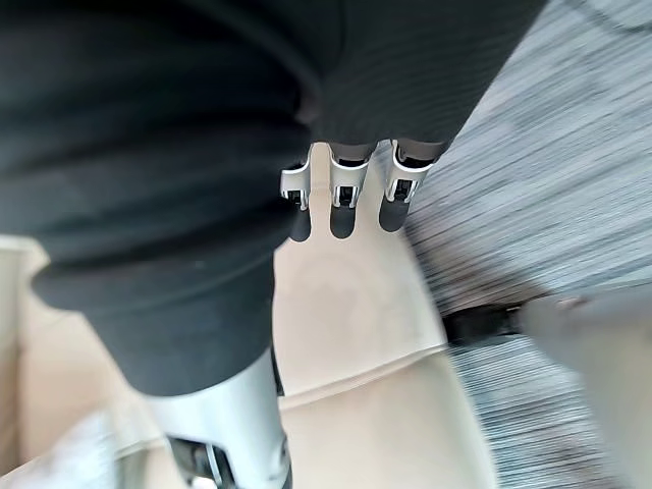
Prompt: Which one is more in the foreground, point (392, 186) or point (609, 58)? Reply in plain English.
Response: point (392, 186)

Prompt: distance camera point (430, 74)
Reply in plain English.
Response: Maybe 66 mm.

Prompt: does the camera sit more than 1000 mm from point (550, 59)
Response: No.

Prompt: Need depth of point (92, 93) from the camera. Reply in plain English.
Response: The camera is 39 mm from point (92, 93).

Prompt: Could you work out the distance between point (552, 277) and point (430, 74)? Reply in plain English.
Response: I'd say 561 mm.

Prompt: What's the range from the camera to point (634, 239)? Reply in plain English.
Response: 454 mm.

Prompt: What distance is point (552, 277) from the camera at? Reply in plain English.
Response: I'd estimate 497 mm.

